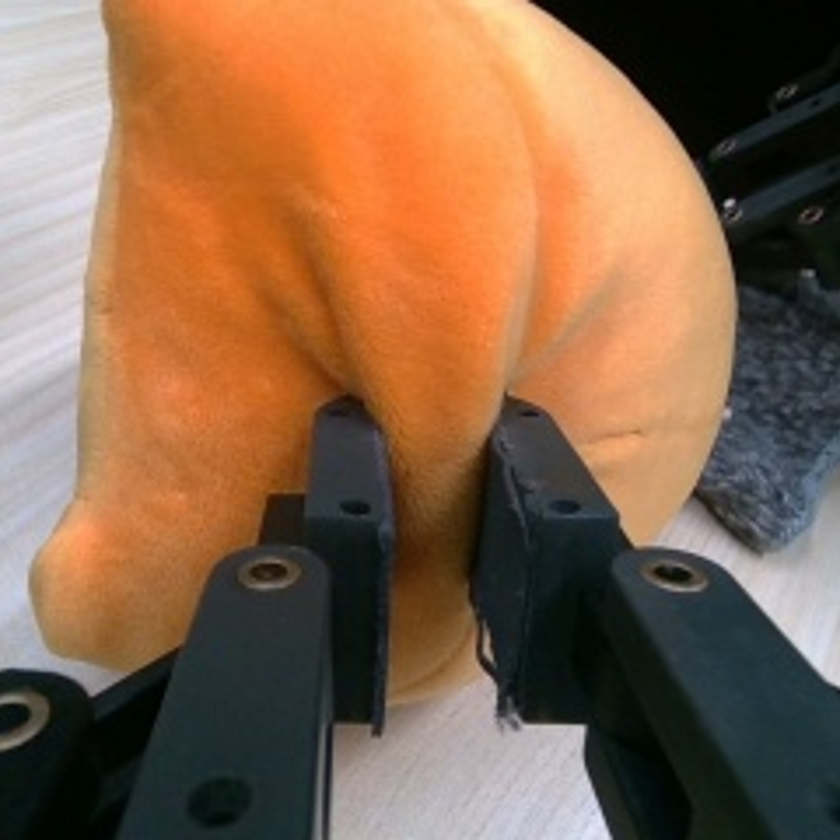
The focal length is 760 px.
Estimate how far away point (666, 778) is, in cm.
6.6
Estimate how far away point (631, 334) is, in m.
0.105
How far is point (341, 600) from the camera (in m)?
0.078
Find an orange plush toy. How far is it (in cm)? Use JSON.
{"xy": [407, 232], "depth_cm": 8.8}
